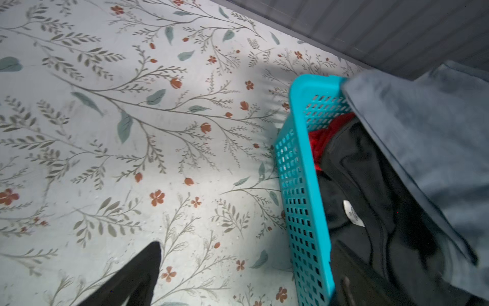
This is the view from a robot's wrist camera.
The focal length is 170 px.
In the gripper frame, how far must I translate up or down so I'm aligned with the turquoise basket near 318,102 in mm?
43 up

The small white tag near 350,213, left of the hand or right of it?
right

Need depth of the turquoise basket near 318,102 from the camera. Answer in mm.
221

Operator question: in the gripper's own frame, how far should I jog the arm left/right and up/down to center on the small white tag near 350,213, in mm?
135 right, 71 down

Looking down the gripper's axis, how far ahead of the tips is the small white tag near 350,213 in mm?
98

